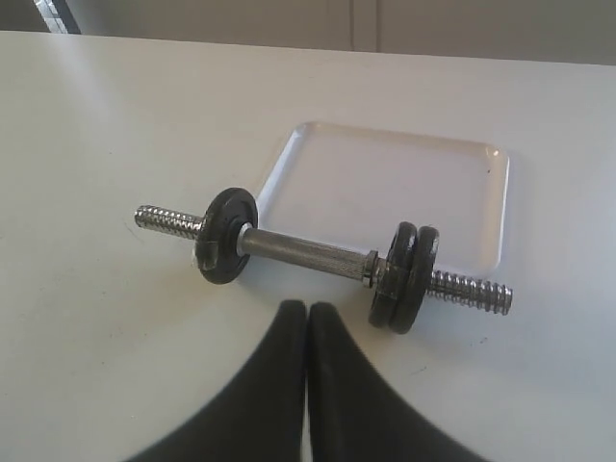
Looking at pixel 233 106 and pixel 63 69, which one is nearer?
pixel 233 106

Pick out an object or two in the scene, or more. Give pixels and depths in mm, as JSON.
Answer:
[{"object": "white tray", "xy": [385, 183], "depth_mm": 536}, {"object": "plate", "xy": [226, 237], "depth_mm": 433}, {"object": "bar", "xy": [303, 250], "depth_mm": 424}]

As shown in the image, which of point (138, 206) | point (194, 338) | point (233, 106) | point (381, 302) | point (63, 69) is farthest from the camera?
point (63, 69)

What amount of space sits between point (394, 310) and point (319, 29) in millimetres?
657

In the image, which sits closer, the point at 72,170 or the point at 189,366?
the point at 189,366

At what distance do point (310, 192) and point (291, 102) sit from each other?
0.178 m

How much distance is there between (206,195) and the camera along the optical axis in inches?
22.03

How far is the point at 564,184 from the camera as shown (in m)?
0.504

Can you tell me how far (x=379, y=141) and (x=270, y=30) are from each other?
44.6cm

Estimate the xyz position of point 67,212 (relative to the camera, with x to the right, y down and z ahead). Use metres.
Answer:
(-0.286, 0.002, 0.571)

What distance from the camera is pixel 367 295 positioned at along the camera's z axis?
1.456 ft

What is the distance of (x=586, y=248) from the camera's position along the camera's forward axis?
0.449 m

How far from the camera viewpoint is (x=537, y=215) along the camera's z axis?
0.482 meters

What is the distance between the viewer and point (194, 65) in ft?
2.489

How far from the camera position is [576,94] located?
59.4cm

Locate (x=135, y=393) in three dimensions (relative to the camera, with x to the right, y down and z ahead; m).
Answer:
(-0.147, 0.156, 0.411)

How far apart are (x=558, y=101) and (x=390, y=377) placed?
1.361ft

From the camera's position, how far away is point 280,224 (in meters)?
0.514
